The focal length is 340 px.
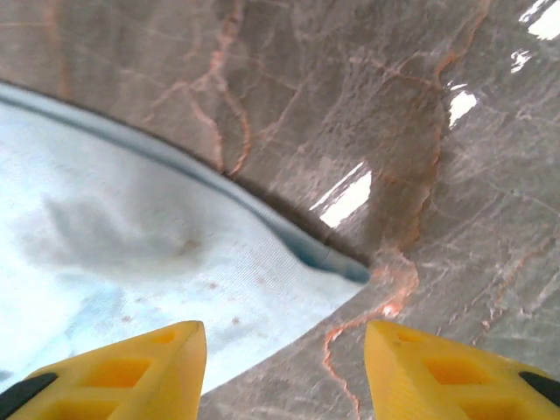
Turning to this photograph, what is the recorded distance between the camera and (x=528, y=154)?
0.08 meters

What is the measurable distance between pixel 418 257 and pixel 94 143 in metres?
0.10

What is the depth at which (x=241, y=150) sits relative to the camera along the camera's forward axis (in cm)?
9.0

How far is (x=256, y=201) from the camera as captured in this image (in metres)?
0.10

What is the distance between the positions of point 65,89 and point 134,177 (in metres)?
0.03

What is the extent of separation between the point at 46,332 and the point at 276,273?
11.0cm

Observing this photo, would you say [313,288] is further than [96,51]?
Yes

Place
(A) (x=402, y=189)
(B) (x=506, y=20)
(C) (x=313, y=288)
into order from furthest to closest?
(C) (x=313, y=288), (A) (x=402, y=189), (B) (x=506, y=20)

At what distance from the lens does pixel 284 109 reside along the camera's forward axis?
8.2 centimetres

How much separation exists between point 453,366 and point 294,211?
54 millimetres

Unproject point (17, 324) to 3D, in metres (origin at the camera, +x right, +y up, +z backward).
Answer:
(-0.112, -0.049, -0.143)

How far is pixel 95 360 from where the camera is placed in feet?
0.22

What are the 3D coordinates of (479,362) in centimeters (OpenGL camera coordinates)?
(3.9, -3.1, -6.7)

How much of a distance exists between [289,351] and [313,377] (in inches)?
0.86

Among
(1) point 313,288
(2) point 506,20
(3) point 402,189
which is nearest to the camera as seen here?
(2) point 506,20

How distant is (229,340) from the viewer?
139 millimetres

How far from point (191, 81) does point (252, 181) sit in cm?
3.0

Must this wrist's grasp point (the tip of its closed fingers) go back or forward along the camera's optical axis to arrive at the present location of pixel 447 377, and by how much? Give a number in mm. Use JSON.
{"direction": "back", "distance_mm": 21}

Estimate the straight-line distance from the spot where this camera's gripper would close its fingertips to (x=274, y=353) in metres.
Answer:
0.05

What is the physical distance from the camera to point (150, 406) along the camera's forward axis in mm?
57

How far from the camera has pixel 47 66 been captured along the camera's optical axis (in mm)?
83

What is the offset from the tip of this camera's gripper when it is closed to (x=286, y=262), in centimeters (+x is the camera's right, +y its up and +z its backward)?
(0.1, 1.8, -1.5)

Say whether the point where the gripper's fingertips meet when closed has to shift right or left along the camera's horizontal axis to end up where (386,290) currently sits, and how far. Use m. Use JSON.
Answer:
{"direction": "right", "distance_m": 0.034}

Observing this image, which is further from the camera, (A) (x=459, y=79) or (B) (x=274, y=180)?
(B) (x=274, y=180)

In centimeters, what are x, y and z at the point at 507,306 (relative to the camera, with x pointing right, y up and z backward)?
(7.3, -3.2, -11.0)

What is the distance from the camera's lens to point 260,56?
2.96 inches
